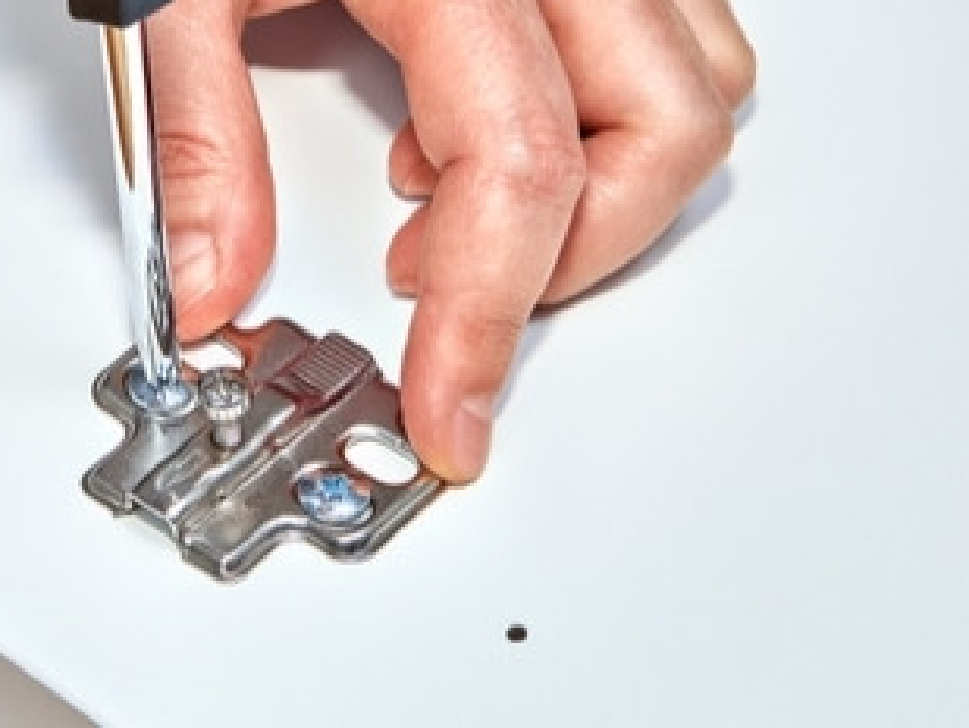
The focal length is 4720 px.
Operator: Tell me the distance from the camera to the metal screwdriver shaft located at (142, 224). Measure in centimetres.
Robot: Close to 74.4 centimeters.
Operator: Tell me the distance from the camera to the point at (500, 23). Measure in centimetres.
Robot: Close to 78.1 centimeters.
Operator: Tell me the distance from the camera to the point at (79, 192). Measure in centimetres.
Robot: Close to 80.1 centimeters.
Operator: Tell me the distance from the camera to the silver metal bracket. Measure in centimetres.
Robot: Close to 75.6 centimeters.
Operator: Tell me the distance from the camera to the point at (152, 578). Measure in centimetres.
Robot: Close to 73.6 centimeters.
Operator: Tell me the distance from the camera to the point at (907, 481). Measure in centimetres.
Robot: Close to 75.0 centimeters.
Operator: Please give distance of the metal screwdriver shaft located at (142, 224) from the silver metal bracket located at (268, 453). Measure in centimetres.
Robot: About 4.3 centimeters apart.
